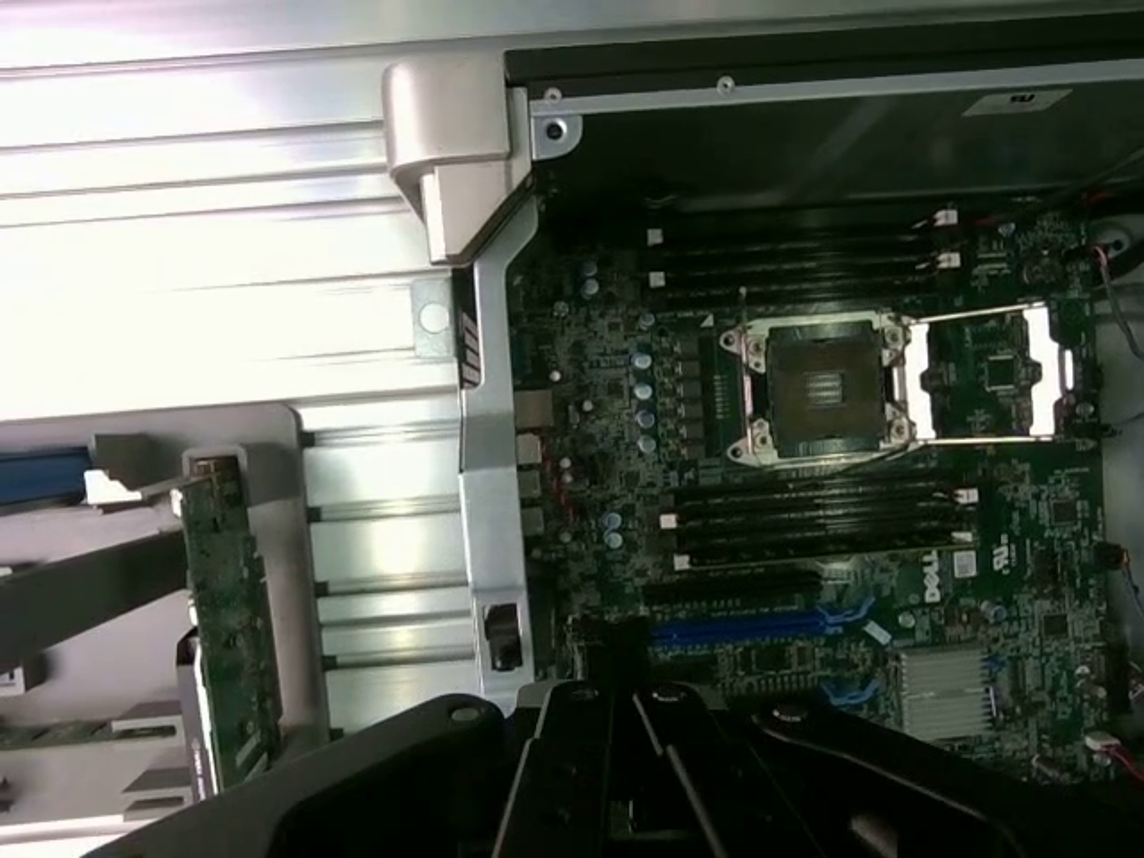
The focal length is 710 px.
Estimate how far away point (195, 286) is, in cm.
36.5
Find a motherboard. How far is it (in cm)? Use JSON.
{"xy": [808, 429], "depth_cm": 35.2}
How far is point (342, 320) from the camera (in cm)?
36.6
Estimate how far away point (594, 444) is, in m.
0.352
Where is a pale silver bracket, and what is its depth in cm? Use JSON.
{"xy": [458, 156], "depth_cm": 20.0}
